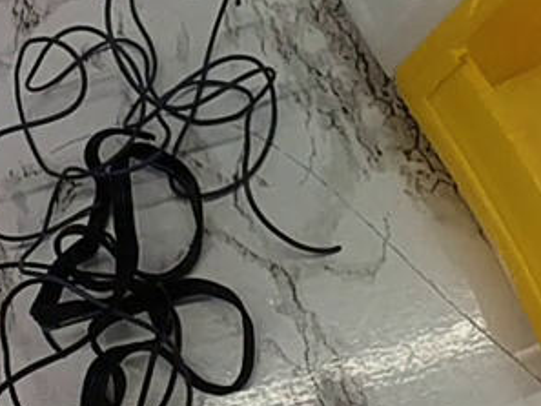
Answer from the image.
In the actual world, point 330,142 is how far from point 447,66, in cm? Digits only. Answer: 6.0
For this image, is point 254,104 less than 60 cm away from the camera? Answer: Yes.
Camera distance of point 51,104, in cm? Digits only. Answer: 25.4
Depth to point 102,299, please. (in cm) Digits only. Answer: 18.9
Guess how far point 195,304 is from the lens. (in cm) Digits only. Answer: 22.2
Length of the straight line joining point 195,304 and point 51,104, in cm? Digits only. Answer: 10.6
